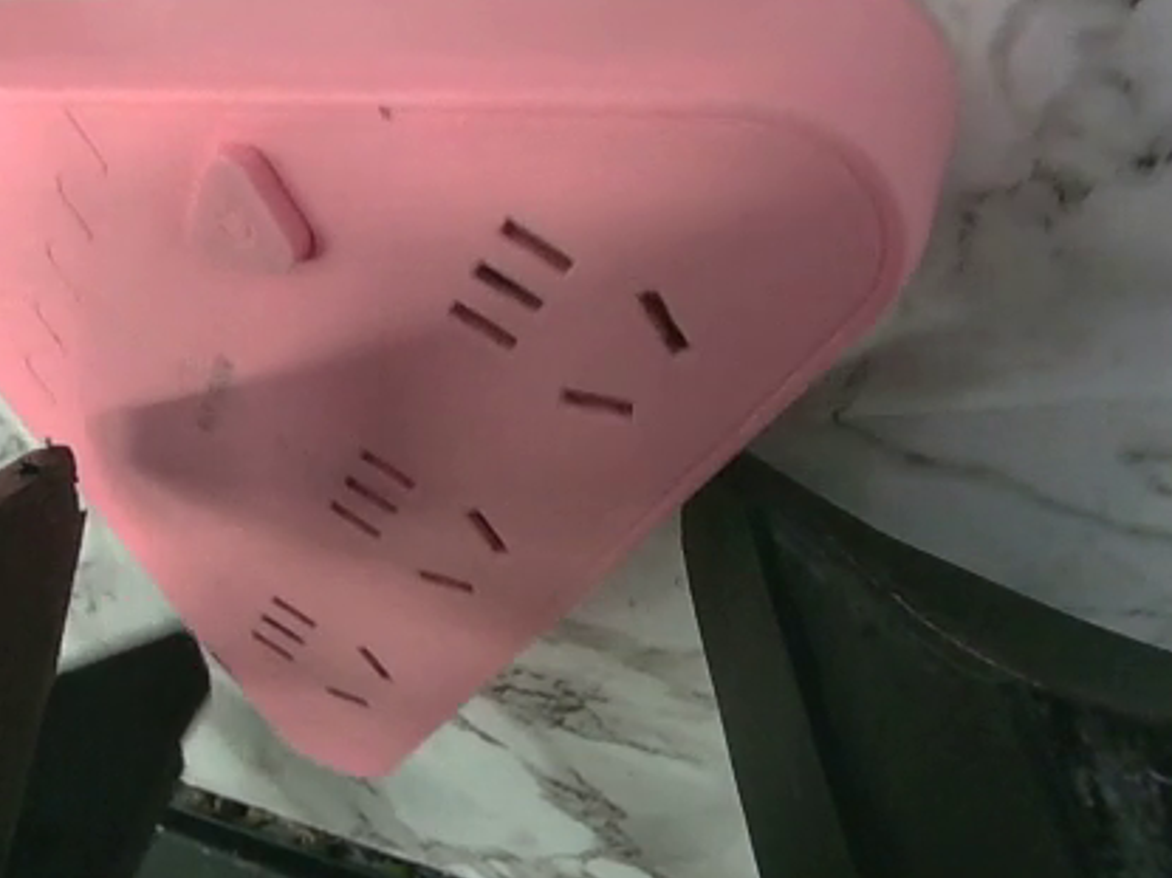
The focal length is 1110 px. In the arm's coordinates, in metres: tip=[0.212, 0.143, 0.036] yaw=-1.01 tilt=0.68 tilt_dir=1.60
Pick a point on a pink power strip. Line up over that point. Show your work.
Pink power strip: at (425, 297)
Spot straight below the gripper: (388, 477)
Gap right in the image: about 0.016 m
Gap up in the image: about 0.039 m
Image right, in the arm's axes = (cos(yaw), sin(yaw)) = (cos(-1.01), sin(-1.01)) = (0.532, -0.847)
Image up, in the arm's axes = (-sin(yaw), cos(yaw)) = (0.847, 0.532)
Move = gap right * image right + gap up * image up = 0.016 * (0.532, -0.847) + 0.039 * (0.847, 0.532) = (0.042, 0.007) m
Goal = tip + move = (0.212, 0.143) + (0.042, 0.007) = (0.254, 0.150) m
Length of the move = sqrt(0.042^2 + 0.007^2) = 0.043 m
Lined up to begin with (within 0.02 m)? 0.043 >= 0.02, so no
